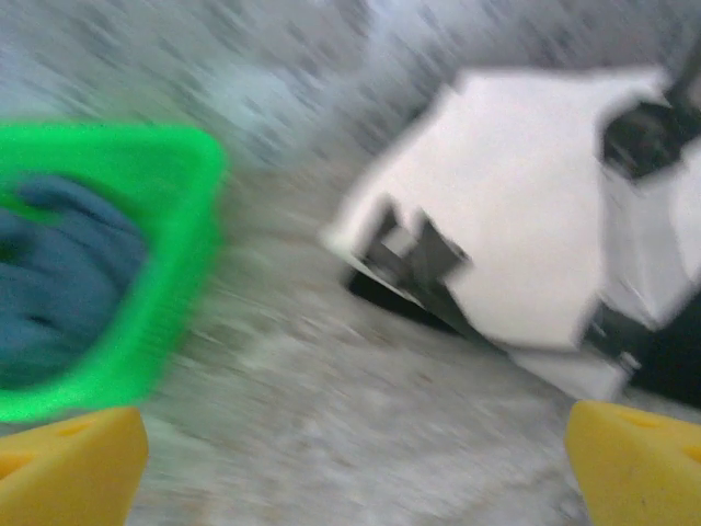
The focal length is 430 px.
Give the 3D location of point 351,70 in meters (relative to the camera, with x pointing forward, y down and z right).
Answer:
(0.404, -0.183, -0.001)

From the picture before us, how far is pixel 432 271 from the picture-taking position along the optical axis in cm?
28.2

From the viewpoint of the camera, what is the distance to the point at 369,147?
473 mm

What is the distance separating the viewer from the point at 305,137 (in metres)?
0.461

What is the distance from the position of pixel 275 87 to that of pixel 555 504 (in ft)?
1.339

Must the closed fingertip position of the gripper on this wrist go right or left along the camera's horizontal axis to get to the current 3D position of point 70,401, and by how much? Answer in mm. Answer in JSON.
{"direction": "left", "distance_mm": 160}

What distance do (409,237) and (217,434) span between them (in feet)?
0.652

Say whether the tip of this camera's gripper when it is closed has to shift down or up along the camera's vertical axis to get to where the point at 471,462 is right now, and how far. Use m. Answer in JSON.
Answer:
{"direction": "down", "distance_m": 0.096}

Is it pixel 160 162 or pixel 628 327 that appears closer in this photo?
pixel 628 327

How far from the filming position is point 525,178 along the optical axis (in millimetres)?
282

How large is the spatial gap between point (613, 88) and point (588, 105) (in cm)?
2.0

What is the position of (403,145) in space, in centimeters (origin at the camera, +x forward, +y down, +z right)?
(34.5, -9.5, 4.2)

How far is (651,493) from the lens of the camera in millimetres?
70

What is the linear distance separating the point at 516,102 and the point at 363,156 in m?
0.197

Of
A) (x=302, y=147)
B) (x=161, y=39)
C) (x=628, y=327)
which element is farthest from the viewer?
(x=302, y=147)

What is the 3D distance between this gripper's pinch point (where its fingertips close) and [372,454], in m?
0.220

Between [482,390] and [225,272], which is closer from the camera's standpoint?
[482,390]

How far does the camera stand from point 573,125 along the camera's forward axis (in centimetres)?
28.3

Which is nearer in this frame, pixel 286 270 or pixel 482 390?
pixel 482 390

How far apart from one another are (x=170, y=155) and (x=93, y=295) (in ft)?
0.463

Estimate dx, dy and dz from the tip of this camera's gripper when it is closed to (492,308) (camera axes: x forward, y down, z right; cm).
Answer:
(17.9, -0.7, 8.9)

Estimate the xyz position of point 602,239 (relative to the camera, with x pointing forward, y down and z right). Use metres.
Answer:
(0.267, -0.015, 0.158)

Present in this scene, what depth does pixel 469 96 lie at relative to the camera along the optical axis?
0.344 meters

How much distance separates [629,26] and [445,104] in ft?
0.624

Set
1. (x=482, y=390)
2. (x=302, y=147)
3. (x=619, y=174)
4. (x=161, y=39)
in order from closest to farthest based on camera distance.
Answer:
1. (x=619, y=174)
2. (x=482, y=390)
3. (x=161, y=39)
4. (x=302, y=147)

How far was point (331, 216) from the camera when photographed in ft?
1.424

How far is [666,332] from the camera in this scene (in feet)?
0.819
